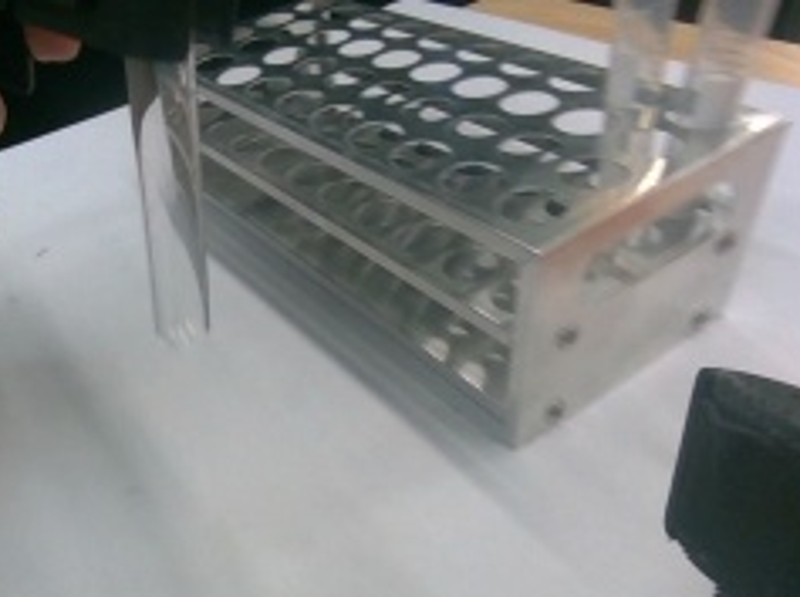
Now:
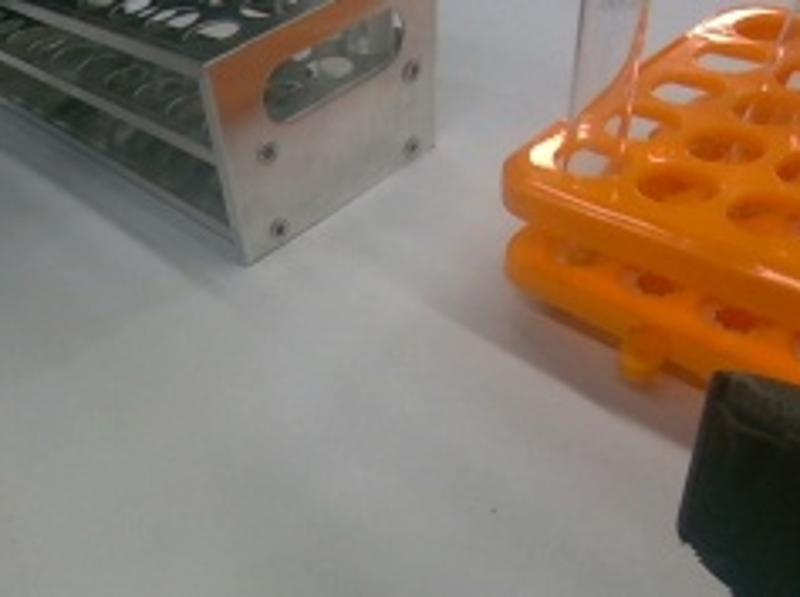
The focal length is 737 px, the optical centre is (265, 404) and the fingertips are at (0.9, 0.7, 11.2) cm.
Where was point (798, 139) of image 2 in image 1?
out of view
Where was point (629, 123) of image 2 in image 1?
out of view
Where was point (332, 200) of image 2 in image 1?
[612, 379]
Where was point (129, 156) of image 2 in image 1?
[376, 298]
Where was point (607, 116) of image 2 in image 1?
out of view
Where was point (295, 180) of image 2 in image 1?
[584, 362]
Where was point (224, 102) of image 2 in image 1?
[542, 291]
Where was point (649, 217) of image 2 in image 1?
out of view
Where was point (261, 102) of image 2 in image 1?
[575, 286]
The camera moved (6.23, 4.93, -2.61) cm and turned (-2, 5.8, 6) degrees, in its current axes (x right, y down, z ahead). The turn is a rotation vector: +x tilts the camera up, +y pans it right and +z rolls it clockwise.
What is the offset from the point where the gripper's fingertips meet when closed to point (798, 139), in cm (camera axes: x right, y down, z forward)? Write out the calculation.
In image 1: out of view, so can't triangulate
Depth by eye: about 18.2 cm
Right of the camera = (x - centre x) * depth / focal length = (798 - 265) * 18.2 / 737 = 13.2 cm
Down from the camera = (y - centre y) * depth / focal length = (139 - 404) * 18.2 / 737 = -6.5 cm
From the fingertips = (right, down, depth) - fingertips = (13.2, -6.5, 18.2) - (0.9, 0.7, 11.2) = (12.3, -7.2, 7.0) cm
Between the fingers? no
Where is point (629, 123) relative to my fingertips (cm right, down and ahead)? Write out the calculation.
In image 1: out of view, so can't triangulate
Depth by eye: about 19.2 cm
Right of the camera = (x - centre x) * depth / focal length = (629 - 265) * 19.2 / 737 = 9.5 cm
Down from the camera = (y - centre y) * depth / focal length = (123 - 404) * 19.2 / 737 = -7.3 cm
From the fingertips = (right, down, depth) - fingertips = (9.5, -7.3, 19.2) - (0.9, 0.7, 11.2) = (8.6, -8.0, 8.0) cm
Between the fingers? no
